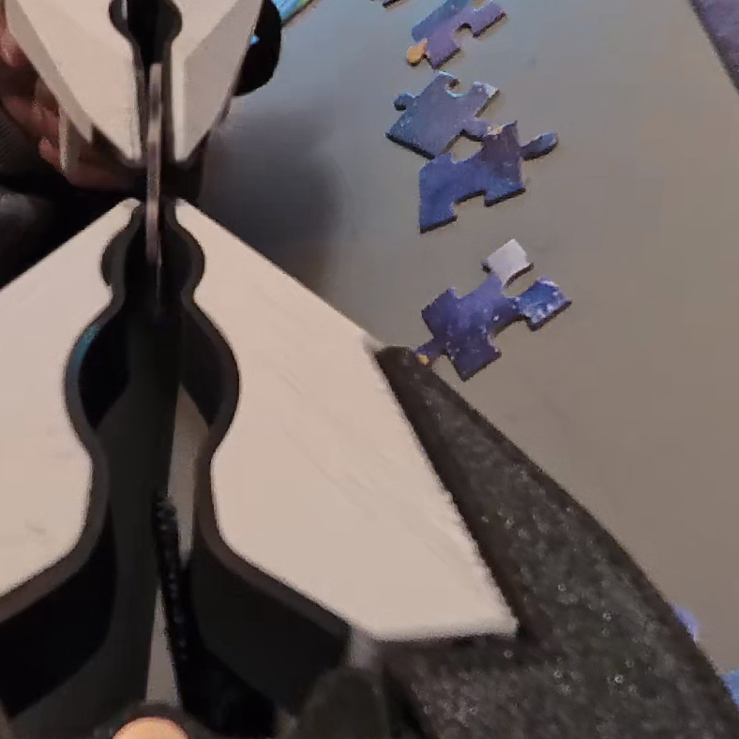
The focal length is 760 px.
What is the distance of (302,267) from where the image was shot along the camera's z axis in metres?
0.263

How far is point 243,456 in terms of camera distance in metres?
0.081

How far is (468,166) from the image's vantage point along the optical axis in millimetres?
236

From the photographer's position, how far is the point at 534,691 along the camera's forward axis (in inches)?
2.70

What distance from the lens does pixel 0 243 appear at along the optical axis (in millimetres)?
291

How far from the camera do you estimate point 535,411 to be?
0.188 metres

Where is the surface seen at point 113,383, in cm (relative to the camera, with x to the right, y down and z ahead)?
(-3.7, 0.1, 10.3)

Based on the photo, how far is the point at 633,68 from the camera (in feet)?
0.715

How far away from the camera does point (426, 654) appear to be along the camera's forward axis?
0.069 metres

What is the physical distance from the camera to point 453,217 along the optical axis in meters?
0.230
